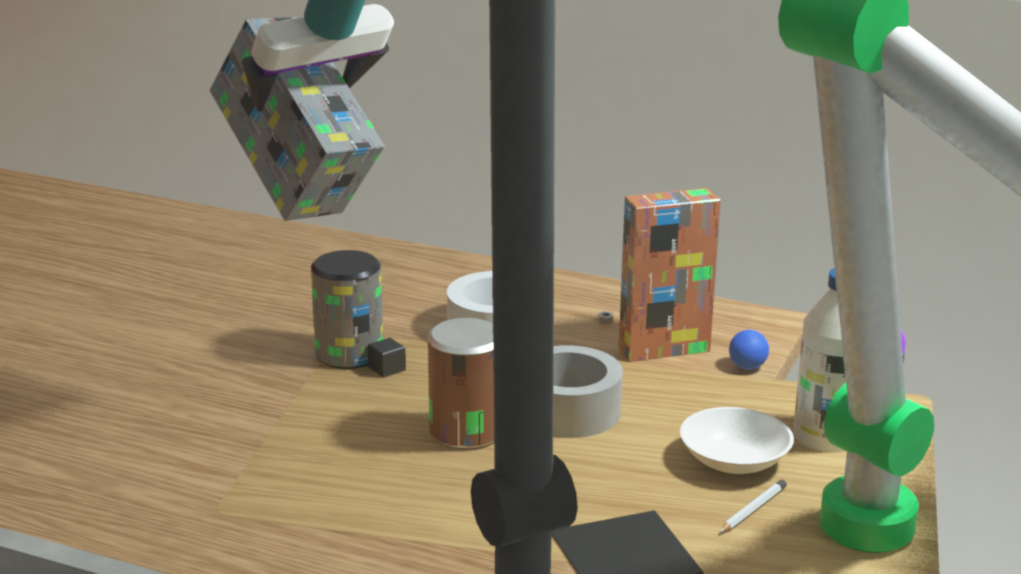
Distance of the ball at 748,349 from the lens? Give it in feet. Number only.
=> 5.5
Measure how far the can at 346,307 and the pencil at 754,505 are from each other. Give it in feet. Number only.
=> 1.6
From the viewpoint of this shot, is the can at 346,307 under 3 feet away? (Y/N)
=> N
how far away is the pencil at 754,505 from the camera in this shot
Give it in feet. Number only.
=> 4.7
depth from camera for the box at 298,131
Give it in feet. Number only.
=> 4.8
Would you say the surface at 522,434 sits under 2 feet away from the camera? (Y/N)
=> N
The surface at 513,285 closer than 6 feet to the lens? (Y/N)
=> Y
